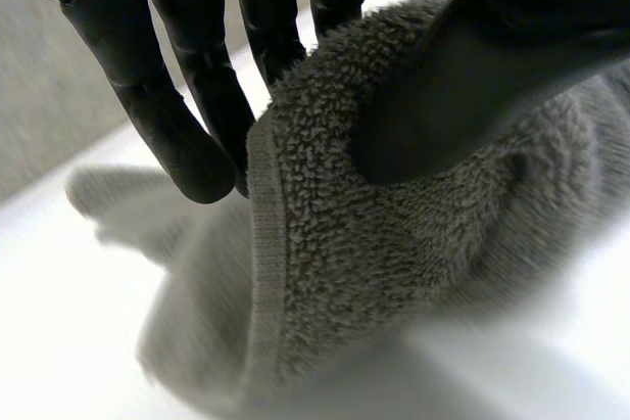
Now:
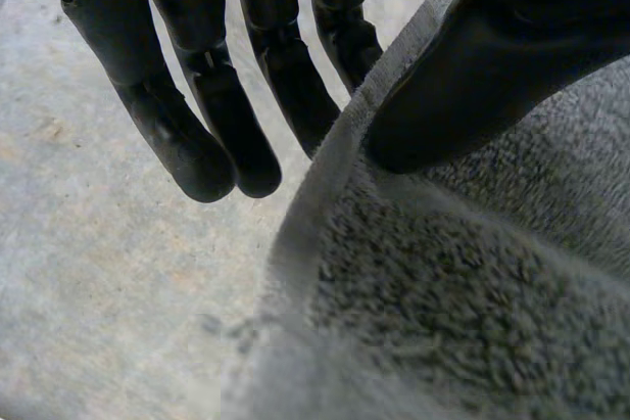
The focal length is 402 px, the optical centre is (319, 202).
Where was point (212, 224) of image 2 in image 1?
[11, 44]
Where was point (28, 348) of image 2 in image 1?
out of view
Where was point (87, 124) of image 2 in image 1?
out of view
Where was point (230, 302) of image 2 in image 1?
[12, 128]
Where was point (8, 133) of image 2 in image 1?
out of view
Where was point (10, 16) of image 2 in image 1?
out of view
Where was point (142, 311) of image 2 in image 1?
out of view
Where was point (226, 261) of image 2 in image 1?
[18, 86]
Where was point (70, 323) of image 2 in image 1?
out of view
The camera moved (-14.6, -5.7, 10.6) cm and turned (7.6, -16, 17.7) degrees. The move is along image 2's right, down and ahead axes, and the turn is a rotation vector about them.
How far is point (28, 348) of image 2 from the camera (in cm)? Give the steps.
In image 1: out of view, so can't triangulate
Estimated depth: about 50.6 cm
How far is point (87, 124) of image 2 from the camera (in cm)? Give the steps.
In image 1: out of view, so can't triangulate
Estimated depth: about 51.6 cm
